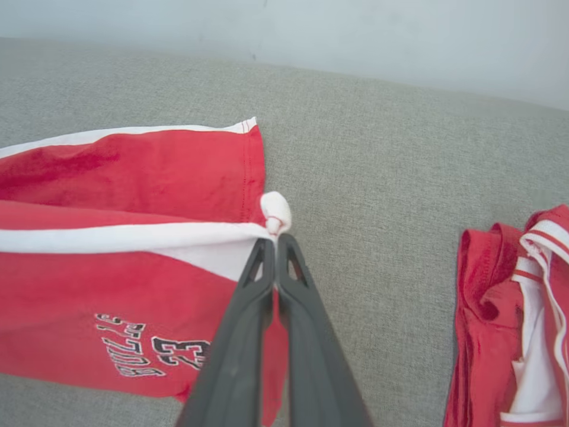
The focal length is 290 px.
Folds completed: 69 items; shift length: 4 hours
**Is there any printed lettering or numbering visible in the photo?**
Yes, there is

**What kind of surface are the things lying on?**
A grey, fabric-like surface

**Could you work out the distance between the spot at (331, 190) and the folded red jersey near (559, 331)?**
about 17.8 cm

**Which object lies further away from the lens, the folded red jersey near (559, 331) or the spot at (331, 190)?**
the spot at (331, 190)

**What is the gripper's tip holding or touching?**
The white edge of a red garment

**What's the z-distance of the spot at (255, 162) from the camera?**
about 25.9 cm

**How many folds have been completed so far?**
So far, 69 items have been folded.

